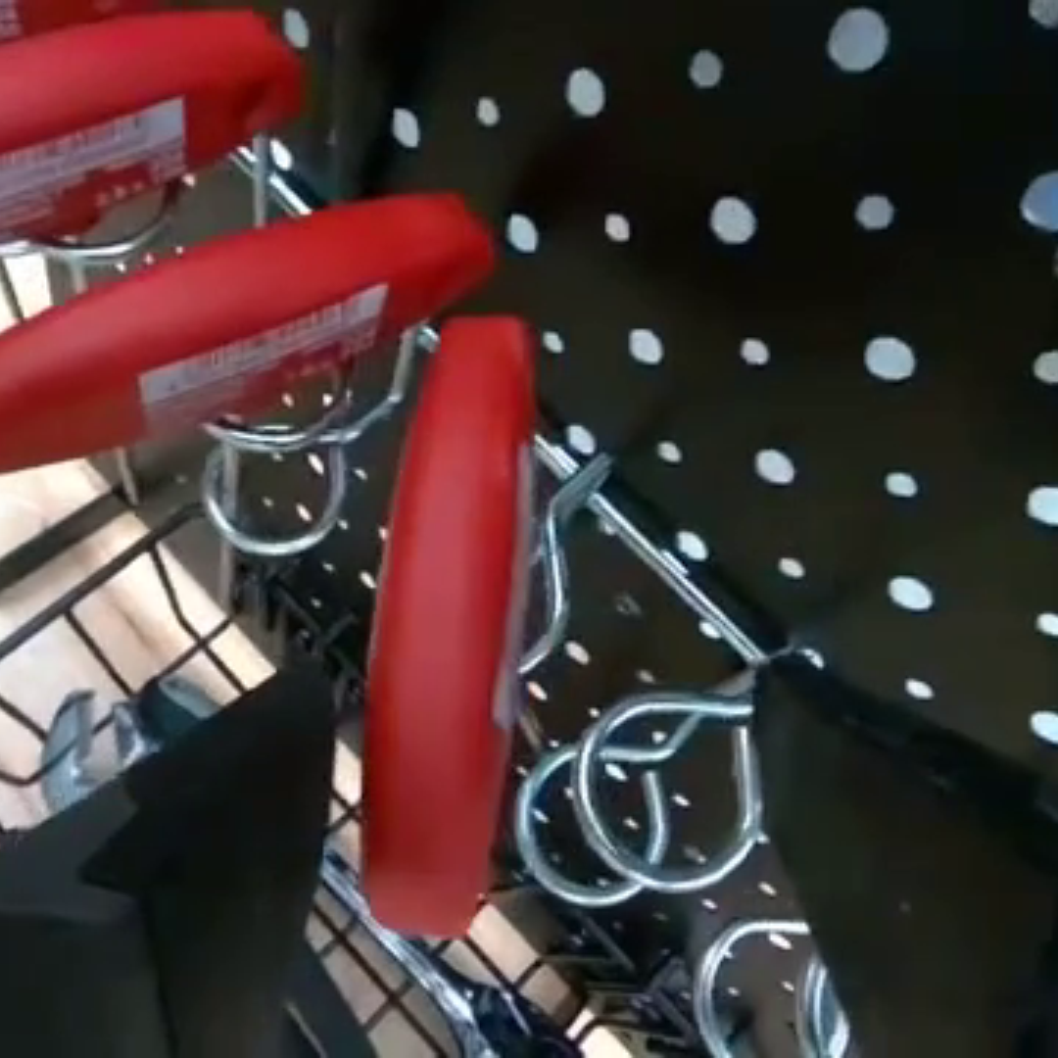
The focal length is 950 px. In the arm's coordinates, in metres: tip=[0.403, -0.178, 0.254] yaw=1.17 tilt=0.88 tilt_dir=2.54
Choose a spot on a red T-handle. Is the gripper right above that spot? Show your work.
Red T-handle: at (442, 733)
Where the gripper would land: (317, 926)
Gap right in the image ≈ -0.015 m (measured parallel to the ground, though from here the point appears right of the landing spot)
Gap up in the image ≈ -0.008 m (measured parallel to the ground, though from here the point appears above the landing spot)
Image right, in the arm's axes = (cos(yaw), sin(yaw)) = (cos(1.17), sin(1.17)) = (0.390, 0.921)
Image up, in the arm's axes = (-sin(yaw), cos(yaw)) = (-0.921, 0.390)
Move = gap right * image right + gap up * image up = -0.015 * (0.390, 0.921) + (-0.008) * (-0.921, 0.390) = (0.002, -0.017) m
Goal = tip + move = (0.403, -0.178) + (0.002, -0.017) = (0.405, -0.195) m
Distance to move = sqrt(0.002^2 + (-0.017)^2) = 0.017 m
Lined up (within 0.02 m)? 0.017 < 0.02, so yes
